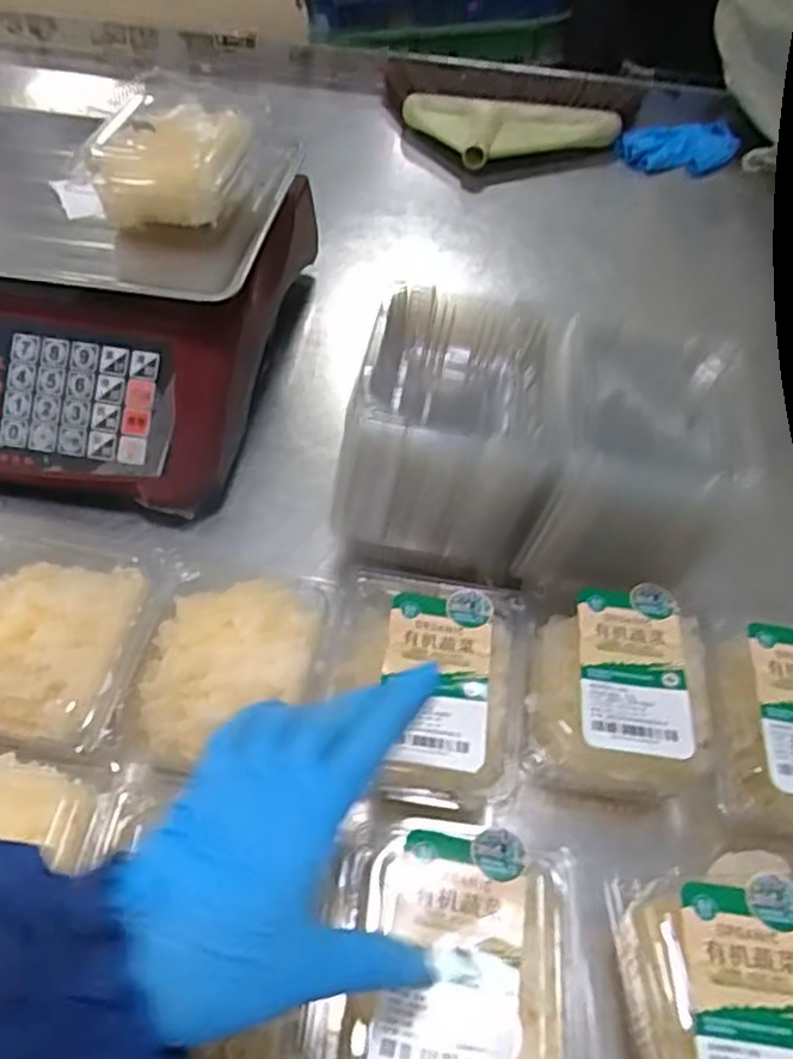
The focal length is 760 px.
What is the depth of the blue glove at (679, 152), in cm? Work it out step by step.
Edge pixels: (619, 156), (740, 146)
True size ≈ 15.7 cm
Apparent size = √((740 - 619)² + (156 - 146)²) = 121 px
Depth = focal length · true size / apparent size = 760 · 15.7 / 121 = 98.6 cm
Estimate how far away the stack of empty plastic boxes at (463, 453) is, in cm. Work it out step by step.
Edge pixels: (476, 296), (428, 573)
True size ≈ 18.6 cm
Apparent size = √((476 - 428)² + (573 - 296)²) = 281 px
Depth = focal length · true size / apparent size = 760 · 18.6 / 281 = 50.3 cm
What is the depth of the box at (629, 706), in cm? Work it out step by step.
Edge pixels: (641, 584), (641, 802)
True size ≈ 12.8 cm
Apparent size = 802 - 584 = 218 px
Depth = focal length · true size / apparent size = 760 · 12.8 / 218 = 44.6 cm
